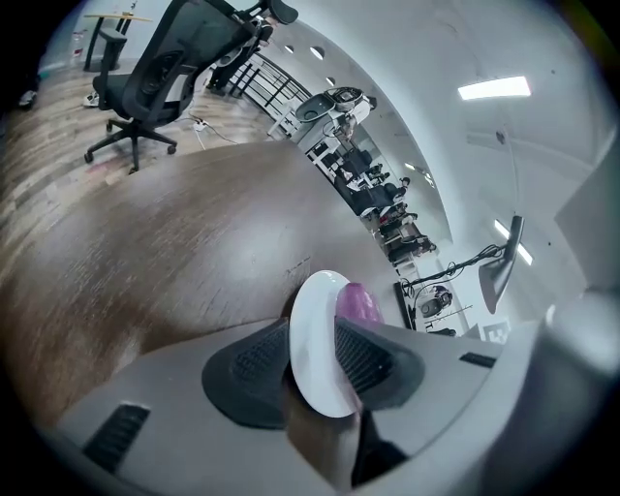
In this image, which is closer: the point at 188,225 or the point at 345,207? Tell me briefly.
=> Closer: the point at 188,225
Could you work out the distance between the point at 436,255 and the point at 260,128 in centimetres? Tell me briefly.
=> About 581.4 cm, straight-line.
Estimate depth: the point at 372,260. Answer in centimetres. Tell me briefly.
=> 40.1 cm.
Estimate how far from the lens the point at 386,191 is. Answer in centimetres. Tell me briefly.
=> About 210.8 cm.
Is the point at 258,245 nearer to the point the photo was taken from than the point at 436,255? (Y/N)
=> Y
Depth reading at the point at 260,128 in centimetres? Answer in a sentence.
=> The camera is 207.7 cm from the point at 260,128.
